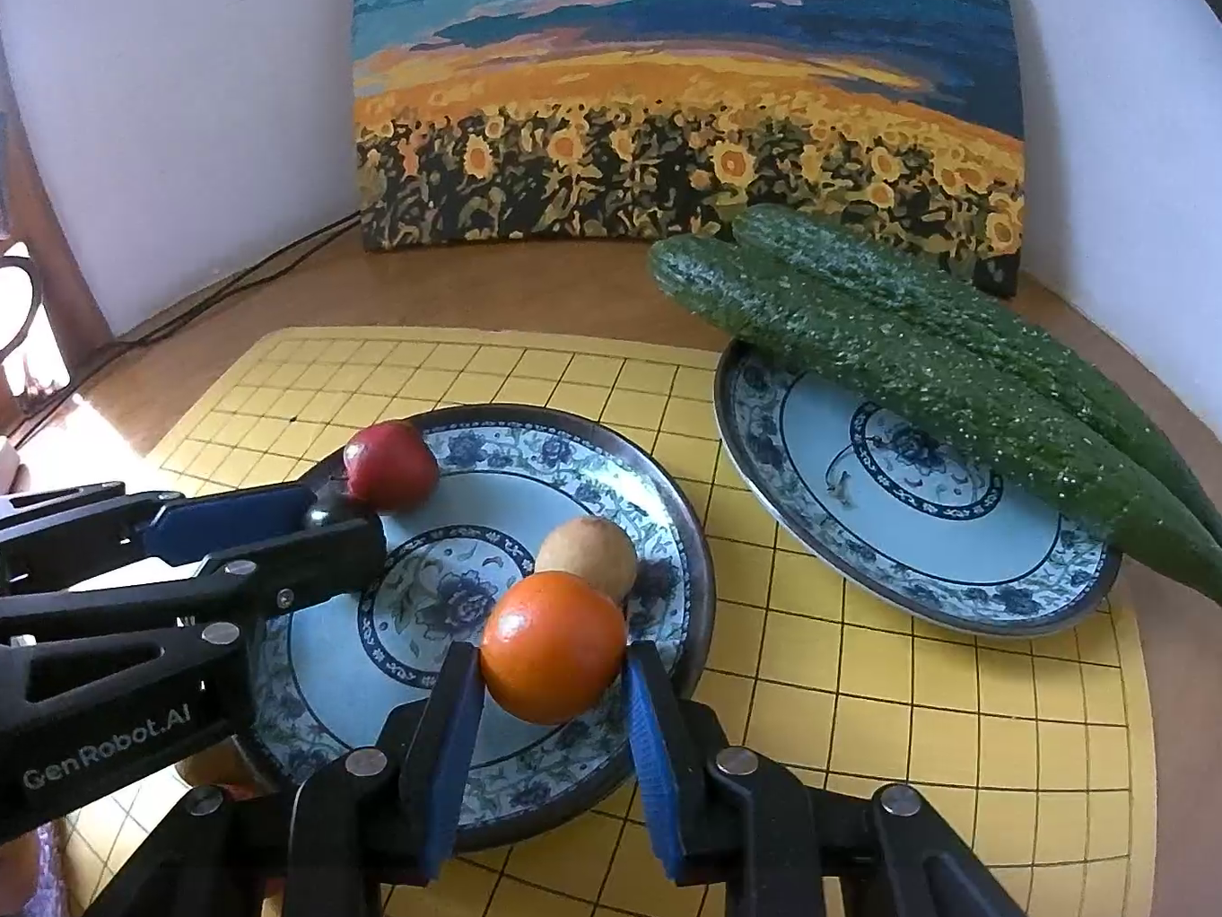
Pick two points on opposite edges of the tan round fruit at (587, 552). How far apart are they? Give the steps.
Actual size ≈ 2.5 cm
Opposite edges: (547, 536), (636, 573)
Size in the image = √((636 - 547)² + (573 - 536)²) = 96 px
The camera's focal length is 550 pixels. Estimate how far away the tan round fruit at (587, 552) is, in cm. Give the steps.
Depth = focal length · actual size / size in the image = 550 · 2.5 / 96 = 14.3 cm
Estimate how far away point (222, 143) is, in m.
0.339
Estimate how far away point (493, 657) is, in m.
0.112
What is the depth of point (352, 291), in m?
0.338
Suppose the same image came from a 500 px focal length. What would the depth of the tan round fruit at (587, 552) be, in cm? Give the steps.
Depth = focal length · actual size / size in the image = 500 · 2.5 / 96 = 13.0 cm
